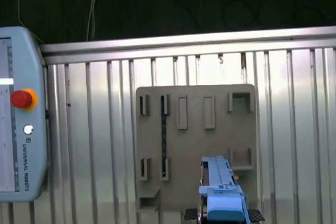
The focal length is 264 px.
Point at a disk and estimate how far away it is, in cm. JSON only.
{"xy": [164, 136], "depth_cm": 45.5}
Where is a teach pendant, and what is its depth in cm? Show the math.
Position in the image: (13, 117)
Edge pixels: (20, 27), (20, 201)
Size in the image = 201 - 27 = 174 px
Actual size ~ 29.4 cm
Distance from the camera = focal length * actual size / size in the image = 264 * 29.4 / 174 = 44.6 cm
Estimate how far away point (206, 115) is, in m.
0.448
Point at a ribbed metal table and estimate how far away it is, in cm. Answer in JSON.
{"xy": [324, 144], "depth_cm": 45.6}
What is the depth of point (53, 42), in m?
1.350
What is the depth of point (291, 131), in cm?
46.0
